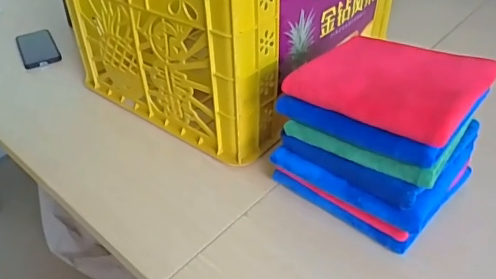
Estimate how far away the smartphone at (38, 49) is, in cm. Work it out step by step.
Opposite edges: (19, 54), (55, 43)
Physical span across the view ≈ 8.1 cm
Apparent span = √((55 − 19)² + (54 − 43)²) = 38 px
Focal length ≈ 460 px
Distance = focal length × physical span / apparent span = 460 × 8.1 / 38 = 98.1 cm
